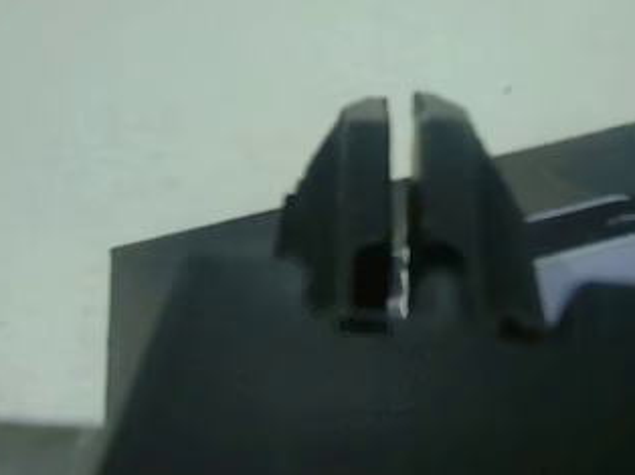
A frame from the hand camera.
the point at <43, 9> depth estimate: 23.3 cm.
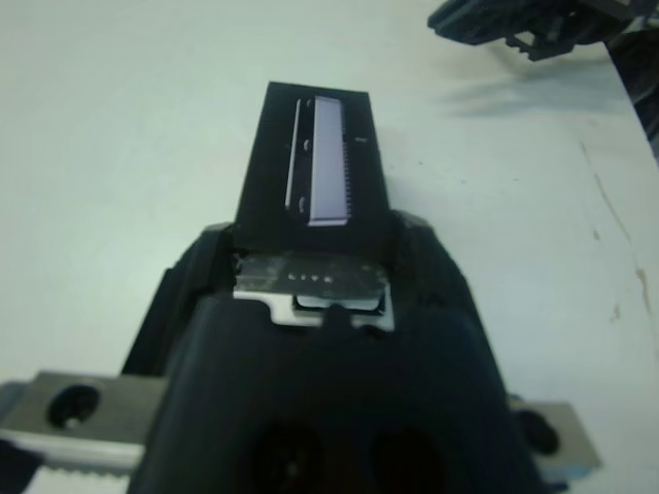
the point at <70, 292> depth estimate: 19.5 cm.
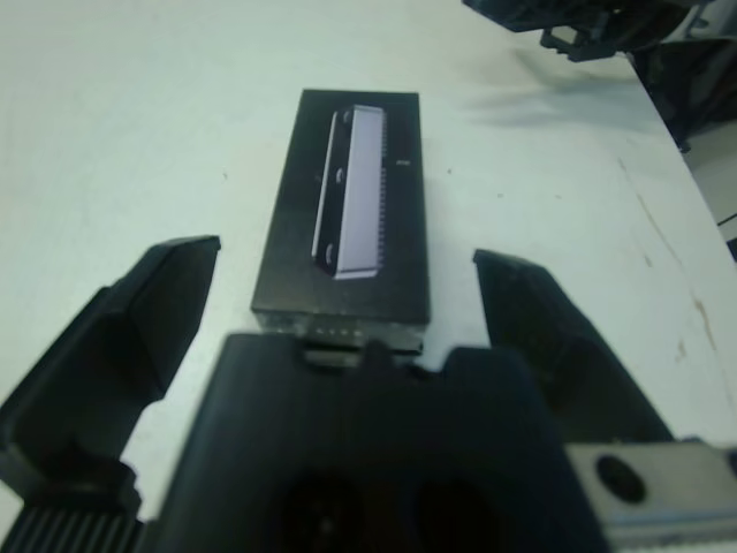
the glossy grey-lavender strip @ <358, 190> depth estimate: 12.6 cm.
